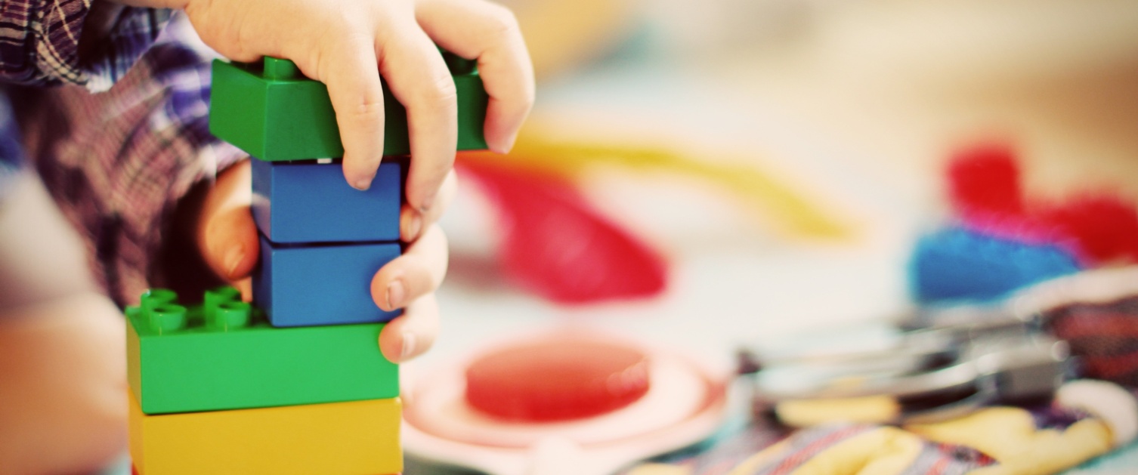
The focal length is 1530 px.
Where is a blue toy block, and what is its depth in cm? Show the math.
Location: (980, 265)
Endpoints: (910, 269), (1077, 263)
Size in pixels = sqrt((1077 - 910)^2 + (269 - 263)^2) = 167 px
Actual size: about 5.9 cm
Distance = focal length * actual size / size in pixels = 1530 * 5.9 / 167 = 54.1 cm
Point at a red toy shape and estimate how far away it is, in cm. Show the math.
Location: (564, 240)
Endpoints: (459, 169), (654, 294)
Size in pixels = sqrt((654 - 459)^2 + (294 - 169)^2) = 232 px
Actual size: about 9.5 cm
Distance = focal length * actual size / size in pixels = 1530 * 9.5 / 232 = 62.7 cm
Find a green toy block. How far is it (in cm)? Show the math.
Location: (310, 115)
Endpoints: (209, 110), (485, 115)
Size in pixels = sqrt((485 - 209)^2 + (115 - 110)^2) = 276 px
Actual size: about 6.3 cm
Distance = focal length * actual size / size in pixels = 1530 * 6.3 / 276 = 34.9 cm
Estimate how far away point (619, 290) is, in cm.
60.2
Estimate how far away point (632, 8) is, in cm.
67.6
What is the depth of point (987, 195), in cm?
65.1
